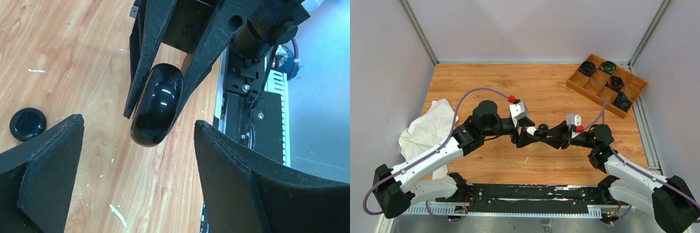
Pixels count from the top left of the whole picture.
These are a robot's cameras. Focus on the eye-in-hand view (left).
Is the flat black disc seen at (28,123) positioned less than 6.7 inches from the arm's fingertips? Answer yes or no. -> no
